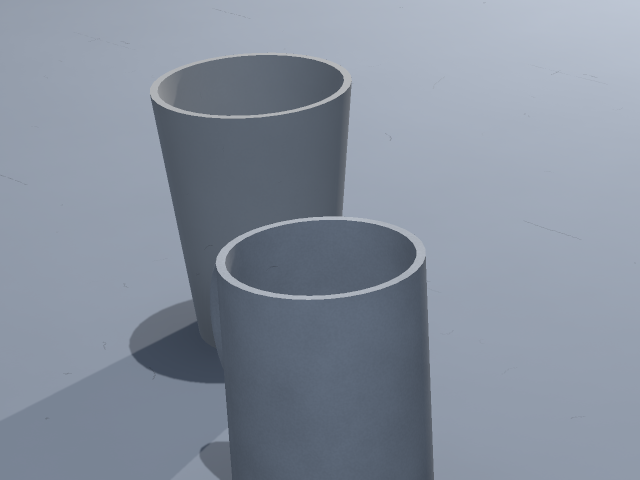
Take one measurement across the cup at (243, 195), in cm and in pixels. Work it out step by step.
Physical size ≈ 6.7 cm
Endpoints: (174, 210), (344, 175)
Size in pixels = √((344 − 174)² + (210 − 175)²) = 174 px
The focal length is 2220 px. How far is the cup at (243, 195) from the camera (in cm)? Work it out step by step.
Depth = focal length × physical size / size in pixels = 2220 × 6.7 / 174 = 85.5 cm
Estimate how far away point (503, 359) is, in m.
0.855
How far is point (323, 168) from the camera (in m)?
0.842
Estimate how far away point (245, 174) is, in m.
0.830
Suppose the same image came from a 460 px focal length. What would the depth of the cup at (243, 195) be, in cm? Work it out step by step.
Depth = focal length × physical size / size in pixels = 460 × 6.7 / 174 = 17.7 cm
